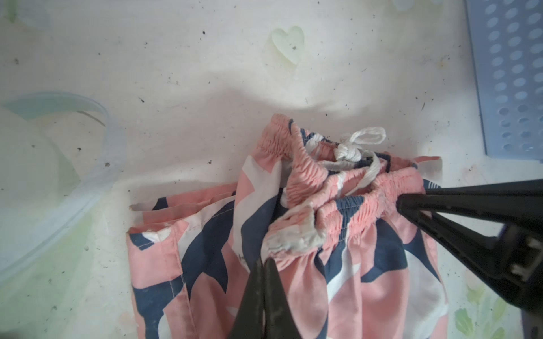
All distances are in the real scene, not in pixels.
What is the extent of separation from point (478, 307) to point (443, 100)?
0.280 meters

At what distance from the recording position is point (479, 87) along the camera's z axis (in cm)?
25.7

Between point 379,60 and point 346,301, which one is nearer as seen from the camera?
point 346,301

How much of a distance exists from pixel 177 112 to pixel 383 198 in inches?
7.01

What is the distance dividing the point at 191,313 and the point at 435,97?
339mm

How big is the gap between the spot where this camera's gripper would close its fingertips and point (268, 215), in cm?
3.5

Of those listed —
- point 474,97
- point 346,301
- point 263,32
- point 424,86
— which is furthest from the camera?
point 474,97

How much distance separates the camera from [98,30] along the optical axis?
0.138m

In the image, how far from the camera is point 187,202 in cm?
15.6

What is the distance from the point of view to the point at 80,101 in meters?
0.136

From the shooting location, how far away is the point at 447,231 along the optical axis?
0.145m

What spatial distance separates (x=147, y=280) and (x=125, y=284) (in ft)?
0.079

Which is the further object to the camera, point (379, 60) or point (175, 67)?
point (379, 60)

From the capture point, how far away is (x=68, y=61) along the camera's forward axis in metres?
0.133

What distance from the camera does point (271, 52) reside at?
17.5cm

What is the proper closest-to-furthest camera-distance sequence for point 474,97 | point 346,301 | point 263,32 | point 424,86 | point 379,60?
point 346,301 < point 263,32 < point 379,60 < point 424,86 < point 474,97

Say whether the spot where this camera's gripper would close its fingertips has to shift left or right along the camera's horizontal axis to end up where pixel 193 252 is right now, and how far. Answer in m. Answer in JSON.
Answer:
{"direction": "left", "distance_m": 0.055}

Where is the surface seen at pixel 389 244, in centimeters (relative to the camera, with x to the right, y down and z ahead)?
(9.9, 6.0, 15.1)

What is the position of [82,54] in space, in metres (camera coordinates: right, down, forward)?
(-0.130, -0.072, 0.136)

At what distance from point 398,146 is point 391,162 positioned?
0.058 meters

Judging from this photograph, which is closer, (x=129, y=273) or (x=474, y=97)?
(x=129, y=273)

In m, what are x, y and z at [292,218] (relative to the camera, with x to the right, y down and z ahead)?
(0.017, 0.032, 0.117)

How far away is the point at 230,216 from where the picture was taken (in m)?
0.159

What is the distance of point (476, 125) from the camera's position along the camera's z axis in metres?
0.262

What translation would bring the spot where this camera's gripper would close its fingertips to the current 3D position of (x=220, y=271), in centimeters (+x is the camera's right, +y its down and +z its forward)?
(-3.6, 3.2, 6.1)

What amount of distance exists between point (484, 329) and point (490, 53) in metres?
0.358

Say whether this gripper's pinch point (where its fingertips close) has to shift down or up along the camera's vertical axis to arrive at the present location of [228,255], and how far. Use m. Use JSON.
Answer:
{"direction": "down", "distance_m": 0.020}
